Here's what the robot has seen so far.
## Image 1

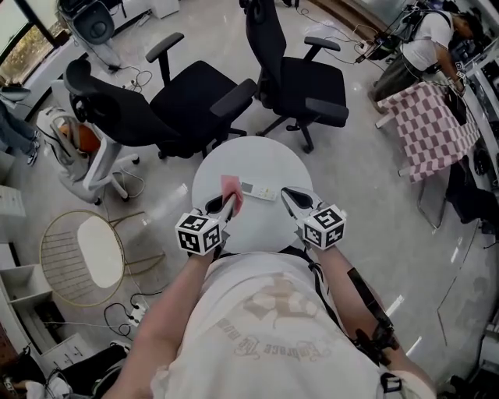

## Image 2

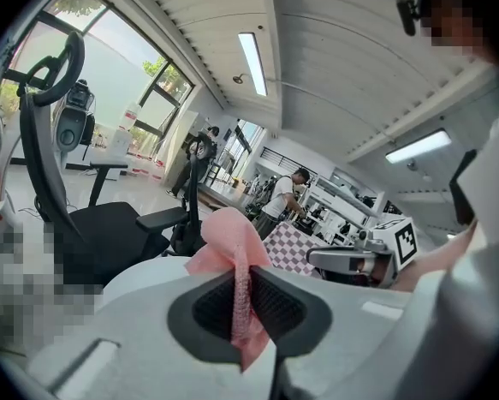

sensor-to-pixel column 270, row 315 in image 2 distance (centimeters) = 7
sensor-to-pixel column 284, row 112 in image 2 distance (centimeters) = 260
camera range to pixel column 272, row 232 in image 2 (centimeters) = 158
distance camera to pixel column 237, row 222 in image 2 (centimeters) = 12
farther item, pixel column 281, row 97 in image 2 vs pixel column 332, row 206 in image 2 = pixel column 332, row 206 in image 2
